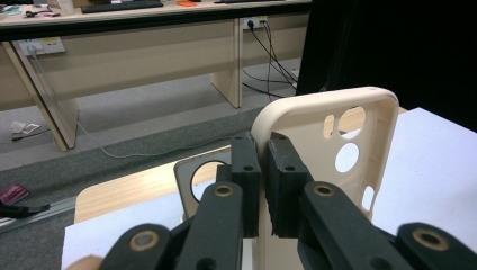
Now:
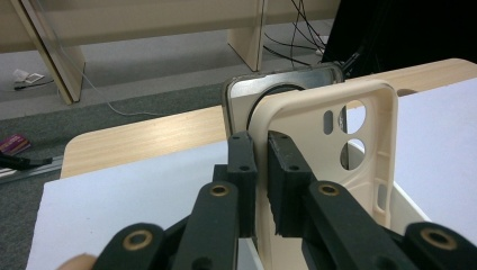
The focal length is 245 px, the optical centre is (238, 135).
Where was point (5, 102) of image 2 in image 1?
[3, 154]
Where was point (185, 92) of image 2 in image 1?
[173, 132]
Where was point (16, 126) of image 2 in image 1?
[14, 176]
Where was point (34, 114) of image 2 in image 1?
[31, 163]
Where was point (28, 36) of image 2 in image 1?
[29, 94]
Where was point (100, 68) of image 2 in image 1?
[93, 114]
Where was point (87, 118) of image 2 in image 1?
[82, 163]
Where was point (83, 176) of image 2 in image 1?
[93, 219]
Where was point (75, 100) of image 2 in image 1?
[71, 147]
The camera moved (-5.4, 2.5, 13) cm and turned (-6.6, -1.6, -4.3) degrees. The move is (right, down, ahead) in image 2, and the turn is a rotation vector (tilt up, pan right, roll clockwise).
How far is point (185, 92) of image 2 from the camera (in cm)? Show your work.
In image 1: (173, 132)
Lens distortion: small
Without the rotation = (173, 132) rotated by (6.6, 1.6, 4.3) degrees = (181, 99)
Disparity in y = 99 − 92 = 7 px, too small to triangulate
Estimated depth ≈ 159.2 cm
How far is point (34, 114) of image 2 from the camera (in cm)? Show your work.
In image 1: (31, 163)
Lens distortion: small
Without the rotation = (31, 163) rotated by (6.6, 1.6, 4.3) degrees = (43, 119)
Disparity in x = 43 − 34 = 9 px, too small to triangulate
Estimated depth ≈ 141.1 cm
